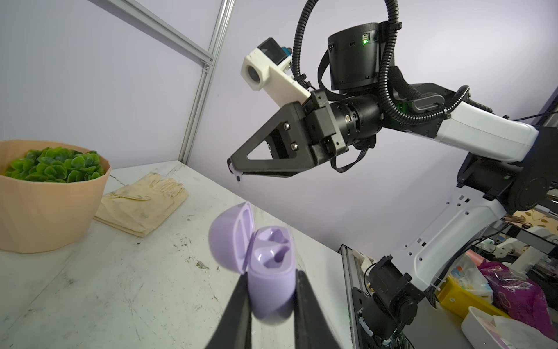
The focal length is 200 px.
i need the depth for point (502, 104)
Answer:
Around 0.557 m.
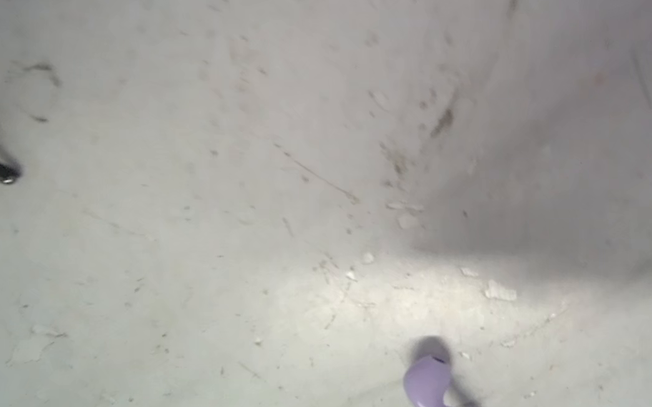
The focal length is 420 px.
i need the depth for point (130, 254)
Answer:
Around 0.176 m.
